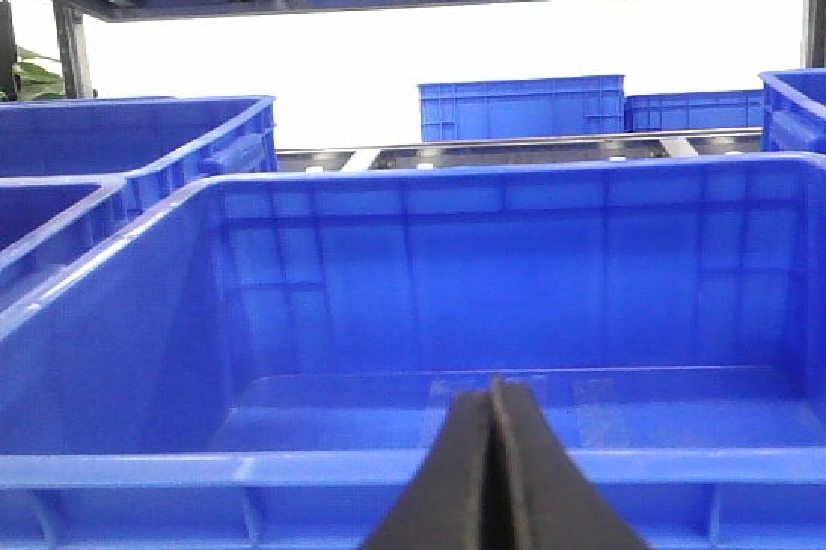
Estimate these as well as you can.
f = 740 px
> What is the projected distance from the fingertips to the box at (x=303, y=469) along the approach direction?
about 8.6 centimetres
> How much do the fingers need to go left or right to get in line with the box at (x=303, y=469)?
left by 5.6 centimetres
